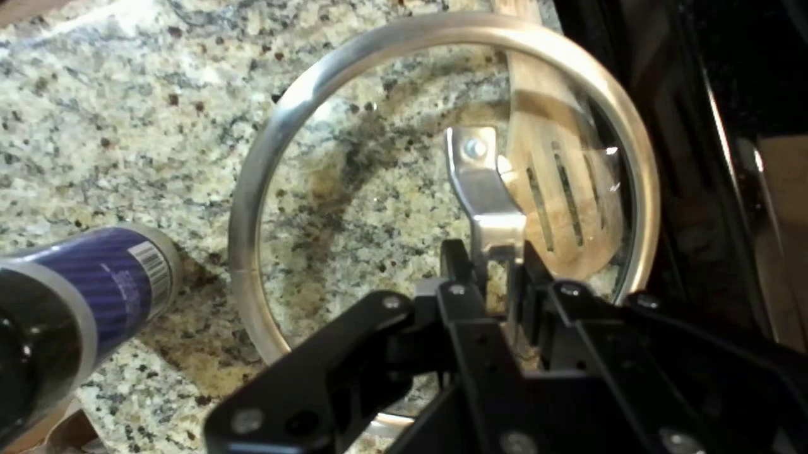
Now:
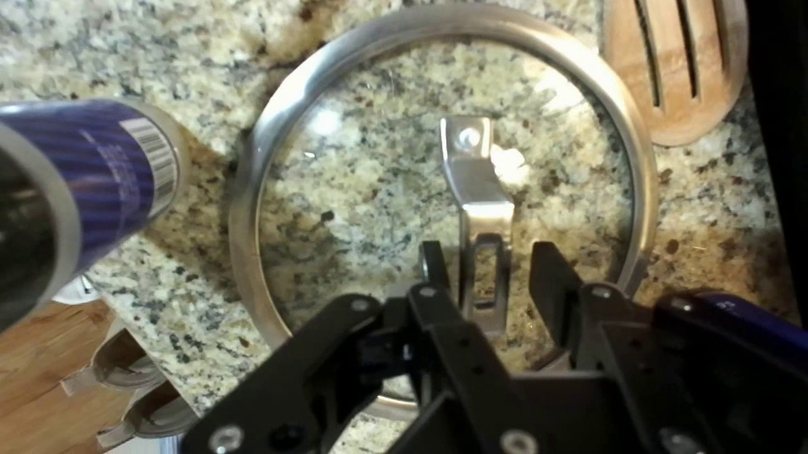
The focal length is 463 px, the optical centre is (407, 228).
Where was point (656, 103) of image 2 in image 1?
[550, 249]
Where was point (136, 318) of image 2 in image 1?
[98, 409]
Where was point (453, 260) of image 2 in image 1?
hidden
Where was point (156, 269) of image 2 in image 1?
[122, 366]
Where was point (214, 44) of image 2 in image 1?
[195, 188]
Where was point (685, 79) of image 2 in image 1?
[571, 232]
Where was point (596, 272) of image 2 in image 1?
hidden
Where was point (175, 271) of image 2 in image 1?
[138, 368]
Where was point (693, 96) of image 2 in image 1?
[579, 245]
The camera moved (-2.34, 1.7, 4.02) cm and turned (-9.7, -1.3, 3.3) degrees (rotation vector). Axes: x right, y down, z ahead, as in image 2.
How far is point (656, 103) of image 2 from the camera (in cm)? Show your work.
In image 1: (550, 249)
Lens distortion: small
Without the rotation = (550, 249) rotated by (9.7, 1.3, -3.3) degrees = (562, 161)
Shift in x = 562 − 656 = -94 px
Pixels from centre = 562 − 407 = 155 px
Depth = (focal length × move right − pixels from centre × move ahead) / shift = (463 × (-2.34) − 155 × 4.02) / (-94) = (-1083.42 − 623.1) / (-94) = -1706.52 / (-94) = 18.2 cm
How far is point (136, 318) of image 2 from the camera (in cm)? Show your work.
In image 1: (98, 409)
Lens distortion: small
Without the rotation = (98, 409) rotated by (9.7, 1.3, -3.3) degrees = (136, 337)
Shift in y = 337 − 318 = 19 px
Pixels from centre = 337 − 228 = 109 px
Depth = (focal length × move down − pixels from centre × move ahead) / shift = (463 × 1.7 − 109 × 4.02) / 19 = (787.1 − 438.18) / 19 = 348.92 / 19 = 18.4 cm
